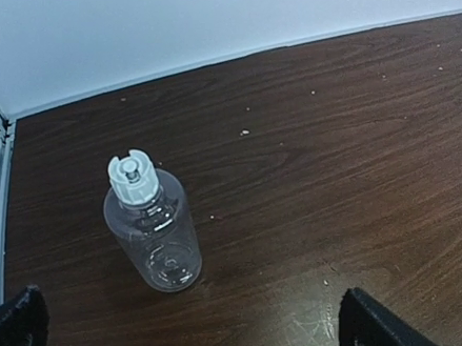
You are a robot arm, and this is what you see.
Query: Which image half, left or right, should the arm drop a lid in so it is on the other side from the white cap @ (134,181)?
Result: Right
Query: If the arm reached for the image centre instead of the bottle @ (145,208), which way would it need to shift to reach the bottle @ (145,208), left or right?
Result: Left
